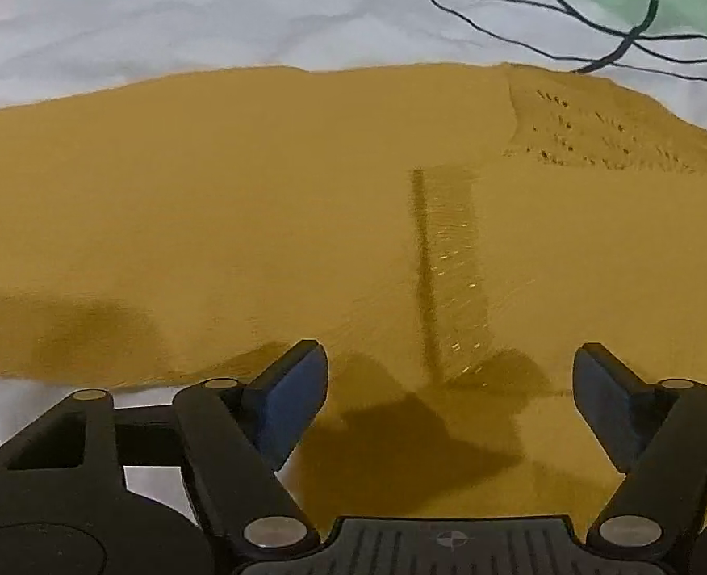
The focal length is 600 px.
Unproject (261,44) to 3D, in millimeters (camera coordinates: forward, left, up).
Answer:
(264, 46, 112)

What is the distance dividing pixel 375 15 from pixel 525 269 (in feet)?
0.548

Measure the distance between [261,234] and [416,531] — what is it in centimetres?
14.4

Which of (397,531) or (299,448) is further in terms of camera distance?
(299,448)

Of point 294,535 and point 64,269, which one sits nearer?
point 294,535

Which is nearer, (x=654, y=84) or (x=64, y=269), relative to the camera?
(x=64, y=269)

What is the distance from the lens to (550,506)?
15.2 centimetres

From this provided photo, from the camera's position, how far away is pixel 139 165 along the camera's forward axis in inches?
8.35

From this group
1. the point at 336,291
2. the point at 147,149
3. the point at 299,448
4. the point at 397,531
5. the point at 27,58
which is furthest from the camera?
the point at 27,58

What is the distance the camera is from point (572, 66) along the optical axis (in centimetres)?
26.6

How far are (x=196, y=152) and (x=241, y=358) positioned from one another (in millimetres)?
85

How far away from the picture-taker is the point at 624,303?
18.5 centimetres

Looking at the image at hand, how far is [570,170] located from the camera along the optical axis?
8.52 inches

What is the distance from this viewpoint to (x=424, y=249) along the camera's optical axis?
19.6cm

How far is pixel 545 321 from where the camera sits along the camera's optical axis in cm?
18.2

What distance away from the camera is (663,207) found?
0.207m

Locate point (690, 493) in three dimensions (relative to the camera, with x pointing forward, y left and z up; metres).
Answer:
(0.065, -0.042, -0.028)

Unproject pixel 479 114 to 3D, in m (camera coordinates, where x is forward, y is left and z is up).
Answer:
(0.233, -0.051, 0.070)

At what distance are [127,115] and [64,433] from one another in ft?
0.560

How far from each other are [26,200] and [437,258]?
154mm

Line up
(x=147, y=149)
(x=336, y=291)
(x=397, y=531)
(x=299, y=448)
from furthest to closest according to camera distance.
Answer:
(x=147, y=149) → (x=336, y=291) → (x=299, y=448) → (x=397, y=531)

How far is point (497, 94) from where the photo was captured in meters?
0.242

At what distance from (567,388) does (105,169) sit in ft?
0.587
